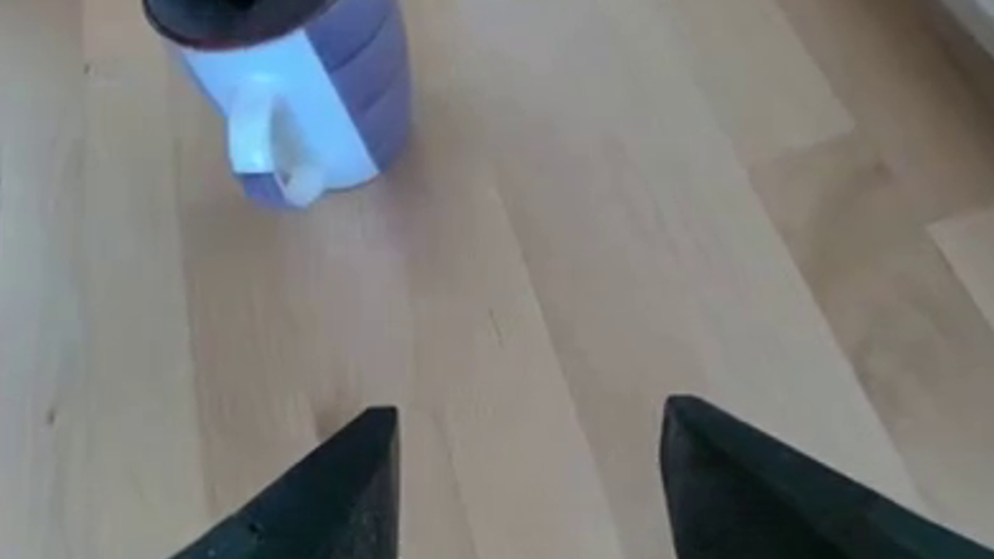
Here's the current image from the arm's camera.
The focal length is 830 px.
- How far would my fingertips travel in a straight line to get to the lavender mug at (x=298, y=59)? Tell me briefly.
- Right now, the lavender mug at (x=298, y=59) is 20.1 centimetres from the gripper tips.
